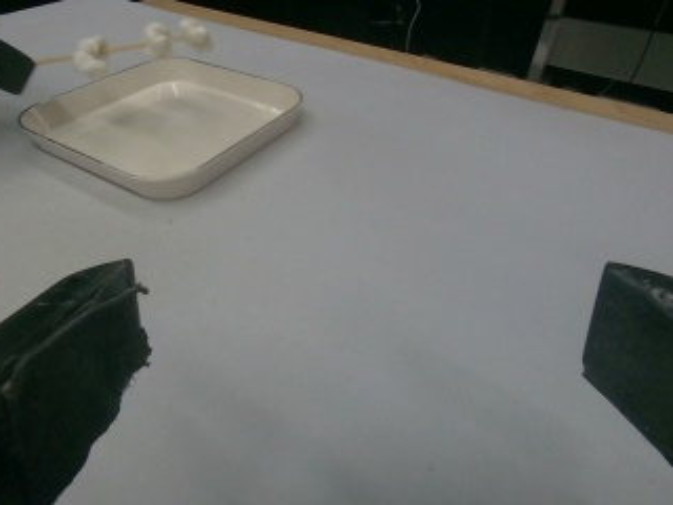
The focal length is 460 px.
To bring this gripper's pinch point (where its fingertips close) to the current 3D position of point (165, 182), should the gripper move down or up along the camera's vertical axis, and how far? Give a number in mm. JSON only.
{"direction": "up", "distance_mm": 44}

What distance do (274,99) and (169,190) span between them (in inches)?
5.23

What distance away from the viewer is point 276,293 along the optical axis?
208mm

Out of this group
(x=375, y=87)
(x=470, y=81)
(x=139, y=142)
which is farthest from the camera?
(x=470, y=81)

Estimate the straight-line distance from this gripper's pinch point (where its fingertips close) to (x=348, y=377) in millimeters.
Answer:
77

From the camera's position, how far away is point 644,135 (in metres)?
0.342

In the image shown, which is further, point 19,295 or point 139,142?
point 139,142

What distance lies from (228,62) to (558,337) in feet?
1.213

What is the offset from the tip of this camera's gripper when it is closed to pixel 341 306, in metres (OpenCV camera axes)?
(-0.001, 0.017, 0.092)

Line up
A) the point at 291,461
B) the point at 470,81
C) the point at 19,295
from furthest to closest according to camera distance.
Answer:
1. the point at 470,81
2. the point at 19,295
3. the point at 291,461

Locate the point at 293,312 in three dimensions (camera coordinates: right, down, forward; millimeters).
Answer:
(-19, 26, 200)

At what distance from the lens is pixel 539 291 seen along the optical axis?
217 mm

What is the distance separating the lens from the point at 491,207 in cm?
26.6

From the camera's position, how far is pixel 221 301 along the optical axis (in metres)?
0.202

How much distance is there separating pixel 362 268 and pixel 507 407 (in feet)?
0.287

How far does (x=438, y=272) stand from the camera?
8.80 inches

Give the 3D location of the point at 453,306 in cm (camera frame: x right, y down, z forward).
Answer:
(5.2, 2.4, 20.8)

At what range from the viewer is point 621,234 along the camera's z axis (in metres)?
0.252

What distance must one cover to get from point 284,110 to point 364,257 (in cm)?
16.2

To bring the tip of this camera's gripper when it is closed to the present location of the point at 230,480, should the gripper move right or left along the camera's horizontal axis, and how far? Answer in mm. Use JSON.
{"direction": "left", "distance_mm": 38}

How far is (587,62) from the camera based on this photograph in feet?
4.973

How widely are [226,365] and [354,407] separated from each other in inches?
2.06

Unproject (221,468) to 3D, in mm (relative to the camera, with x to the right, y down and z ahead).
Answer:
(-38, 71, 149)

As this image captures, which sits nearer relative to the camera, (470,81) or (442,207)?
(442,207)

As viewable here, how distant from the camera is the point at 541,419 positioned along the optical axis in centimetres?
16.8
